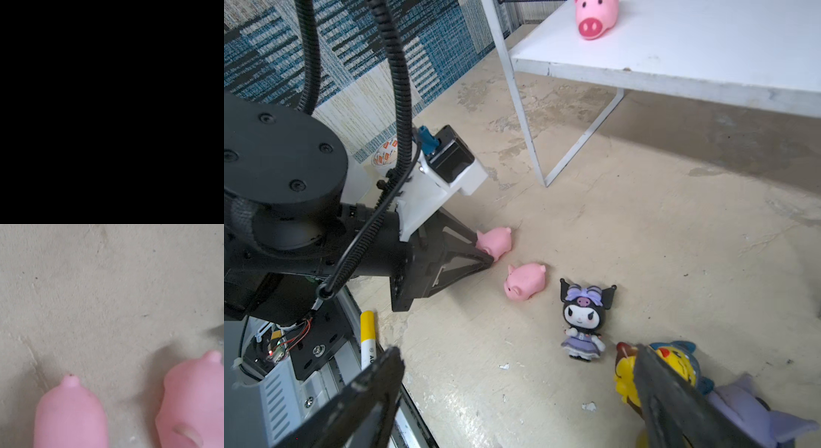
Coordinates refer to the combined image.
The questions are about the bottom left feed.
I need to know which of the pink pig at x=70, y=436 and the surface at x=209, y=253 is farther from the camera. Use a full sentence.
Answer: Between the pink pig at x=70, y=436 and the surface at x=209, y=253, the greater distance from the camera belongs to the surface at x=209, y=253.
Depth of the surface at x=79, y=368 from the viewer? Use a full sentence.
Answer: The range from the camera to the surface at x=79, y=368 is 114 mm.
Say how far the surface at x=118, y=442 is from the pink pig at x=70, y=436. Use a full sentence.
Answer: distance from the surface at x=118, y=442 to the pink pig at x=70, y=436 is roughly 41 mm
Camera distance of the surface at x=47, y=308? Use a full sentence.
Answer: In camera coordinates, the surface at x=47, y=308 has a depth of 118 mm.
